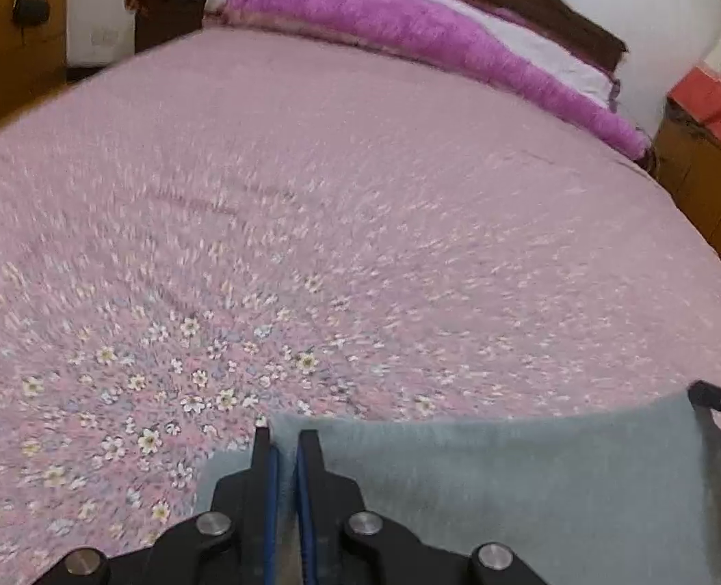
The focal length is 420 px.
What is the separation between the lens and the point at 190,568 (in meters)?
0.055

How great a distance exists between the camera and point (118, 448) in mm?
150

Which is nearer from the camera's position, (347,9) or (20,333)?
(20,333)

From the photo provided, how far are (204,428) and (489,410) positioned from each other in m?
0.152

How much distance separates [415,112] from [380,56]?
69.0cm

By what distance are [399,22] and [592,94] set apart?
3.407 ft

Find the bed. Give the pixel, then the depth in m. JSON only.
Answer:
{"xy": [262, 222], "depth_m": 0.302}

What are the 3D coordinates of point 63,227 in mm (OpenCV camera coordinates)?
(-208, -53, 246)

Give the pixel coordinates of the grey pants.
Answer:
(536, 501)

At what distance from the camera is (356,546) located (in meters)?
0.068

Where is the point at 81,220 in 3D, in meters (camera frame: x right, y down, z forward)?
(-0.200, -0.058, 0.256)

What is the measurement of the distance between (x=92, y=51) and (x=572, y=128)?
232.6 centimetres

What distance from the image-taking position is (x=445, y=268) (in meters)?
0.317

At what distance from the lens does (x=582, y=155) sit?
89.9 cm

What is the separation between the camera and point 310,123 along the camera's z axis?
50.9cm

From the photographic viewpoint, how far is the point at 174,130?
41.7 centimetres

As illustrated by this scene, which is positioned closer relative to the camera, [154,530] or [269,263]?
[154,530]

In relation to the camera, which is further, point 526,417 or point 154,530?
point 526,417

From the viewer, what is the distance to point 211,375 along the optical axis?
0.192 meters
